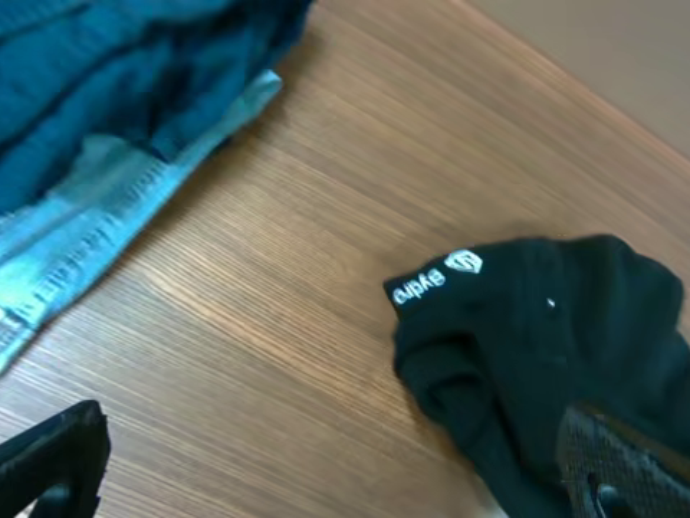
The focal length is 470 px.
Prompt: which one is more distant the spot at pixel (329, 154) or the spot at pixel (43, 75)
Reply in plain English.
Response: I'd go with the spot at pixel (329, 154).

Prompt: Can you tell how far the spot at pixel (427, 241) is from the camera? Reply in plain English.
Response: Roughly 36.4 cm from the viewpoint.

Prompt: Can you estimate how far the spot at pixel (273, 423) is from the spot at pixel (20, 215)? Reply in plain English.
Response: About 19.0 cm apart.

